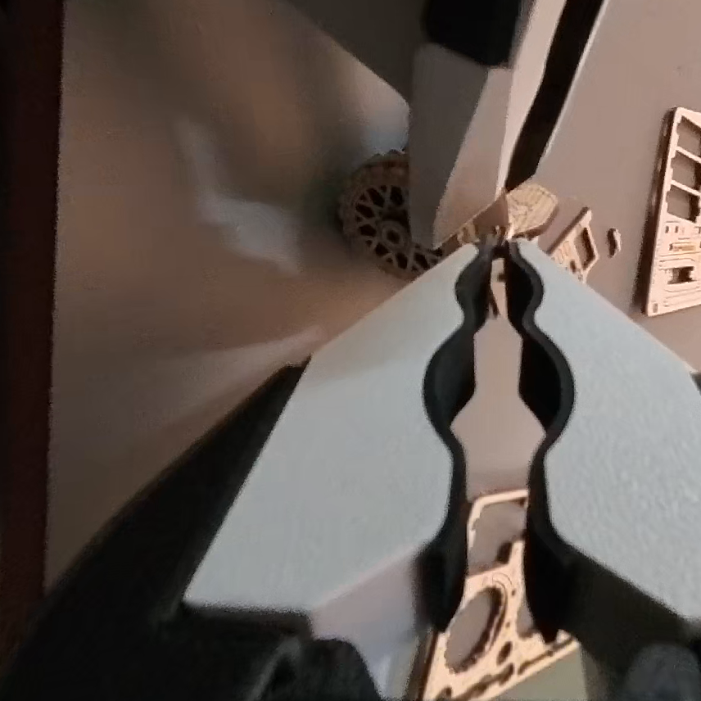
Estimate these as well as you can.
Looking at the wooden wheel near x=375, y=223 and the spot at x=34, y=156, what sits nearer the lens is the spot at x=34, y=156.
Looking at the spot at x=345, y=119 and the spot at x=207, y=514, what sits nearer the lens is the spot at x=207, y=514.
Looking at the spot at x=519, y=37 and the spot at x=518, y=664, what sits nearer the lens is the spot at x=519, y=37.
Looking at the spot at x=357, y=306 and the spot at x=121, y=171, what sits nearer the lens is the spot at x=121, y=171.
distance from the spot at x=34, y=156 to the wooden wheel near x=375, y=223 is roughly 68 mm
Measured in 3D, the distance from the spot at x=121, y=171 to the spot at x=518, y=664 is 247 mm.
